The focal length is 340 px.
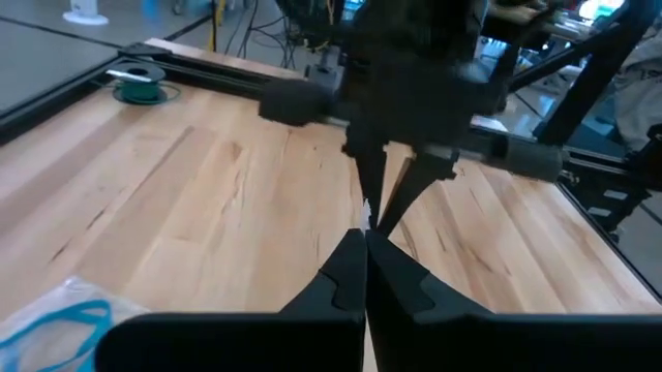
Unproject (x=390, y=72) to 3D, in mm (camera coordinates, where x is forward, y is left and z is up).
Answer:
(172, -29, 60)

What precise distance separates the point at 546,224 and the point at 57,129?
0.617 meters

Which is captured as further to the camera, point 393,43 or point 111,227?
point 111,227

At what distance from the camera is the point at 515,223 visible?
438 mm

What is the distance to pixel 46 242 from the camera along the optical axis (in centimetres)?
25.9

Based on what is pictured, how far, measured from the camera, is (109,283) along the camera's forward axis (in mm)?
244

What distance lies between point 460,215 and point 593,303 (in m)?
0.161

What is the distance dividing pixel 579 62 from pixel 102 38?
115.73 inches

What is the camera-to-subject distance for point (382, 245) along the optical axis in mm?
92

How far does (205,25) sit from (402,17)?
3.610 meters

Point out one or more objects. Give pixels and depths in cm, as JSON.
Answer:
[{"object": "green-ringed spool", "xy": [139, 92], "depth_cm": 45.2}]

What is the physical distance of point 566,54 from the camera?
0.504m

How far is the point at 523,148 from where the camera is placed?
19.5 centimetres

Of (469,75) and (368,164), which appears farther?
(368,164)

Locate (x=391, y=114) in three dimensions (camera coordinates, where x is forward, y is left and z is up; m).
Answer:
(0.183, -0.031, 0.041)

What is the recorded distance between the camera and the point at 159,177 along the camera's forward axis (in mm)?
348

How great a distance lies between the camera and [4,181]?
0.297 m

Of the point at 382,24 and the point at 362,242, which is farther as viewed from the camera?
the point at 382,24
